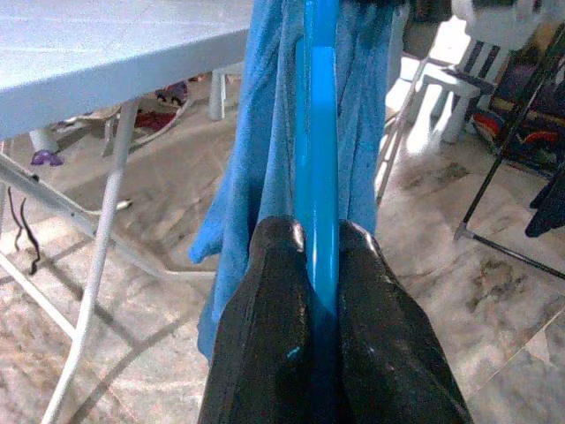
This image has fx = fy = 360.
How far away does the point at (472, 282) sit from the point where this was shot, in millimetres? The depth is 1121 millimetres.
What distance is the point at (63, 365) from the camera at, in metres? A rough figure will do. The point at (63, 365) sits about 0.80 metres away.
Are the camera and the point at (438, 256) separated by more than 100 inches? No.
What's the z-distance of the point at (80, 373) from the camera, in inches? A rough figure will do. I'd estimate 31 inches.
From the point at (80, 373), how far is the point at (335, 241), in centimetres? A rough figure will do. 92 centimetres or so.
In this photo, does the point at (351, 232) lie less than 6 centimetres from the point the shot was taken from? No.
